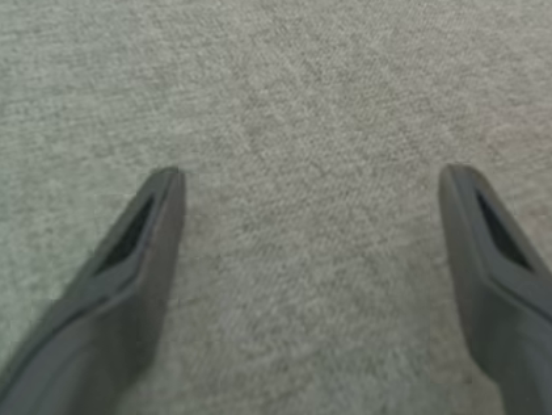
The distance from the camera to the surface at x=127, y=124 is 4.4 inches.
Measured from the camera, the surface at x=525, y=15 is 6.1 inches away.
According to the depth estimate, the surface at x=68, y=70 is 4.7 inches from the camera.
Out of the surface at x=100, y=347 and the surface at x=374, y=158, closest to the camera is the surface at x=100, y=347.
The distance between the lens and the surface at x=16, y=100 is 4.5 inches.
